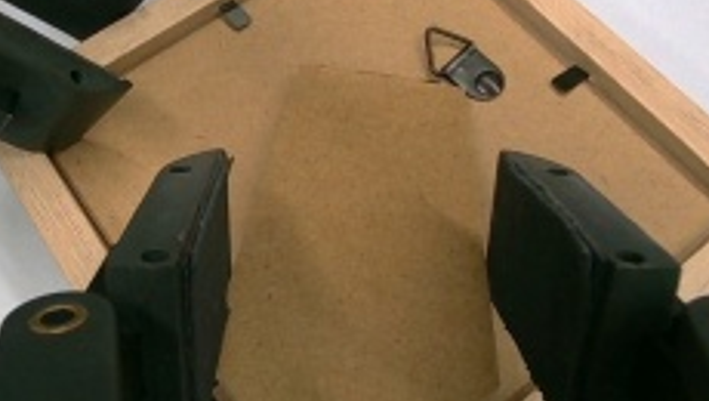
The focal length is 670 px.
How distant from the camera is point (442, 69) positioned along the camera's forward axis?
14.3cm

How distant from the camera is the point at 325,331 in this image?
0.102 meters

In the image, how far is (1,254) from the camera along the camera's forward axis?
0.153 metres

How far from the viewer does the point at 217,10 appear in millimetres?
146

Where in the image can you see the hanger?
(460, 60)

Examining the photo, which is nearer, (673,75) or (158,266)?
(158,266)

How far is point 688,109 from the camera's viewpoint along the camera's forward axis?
137mm

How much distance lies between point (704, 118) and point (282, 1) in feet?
0.298

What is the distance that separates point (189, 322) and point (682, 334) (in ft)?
0.157

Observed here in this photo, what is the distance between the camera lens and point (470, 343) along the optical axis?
10.2 centimetres

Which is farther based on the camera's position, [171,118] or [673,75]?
[673,75]

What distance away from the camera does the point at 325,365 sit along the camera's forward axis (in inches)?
3.95

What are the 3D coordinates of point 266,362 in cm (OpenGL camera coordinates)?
(-1.3, -2.4, -10.2)

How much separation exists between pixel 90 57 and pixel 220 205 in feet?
0.236

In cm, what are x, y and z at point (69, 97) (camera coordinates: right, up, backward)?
(-5.1, 1.8, -11.5)

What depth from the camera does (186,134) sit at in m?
0.135

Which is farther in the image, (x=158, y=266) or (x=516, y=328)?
(x=516, y=328)

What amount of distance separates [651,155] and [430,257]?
0.196ft
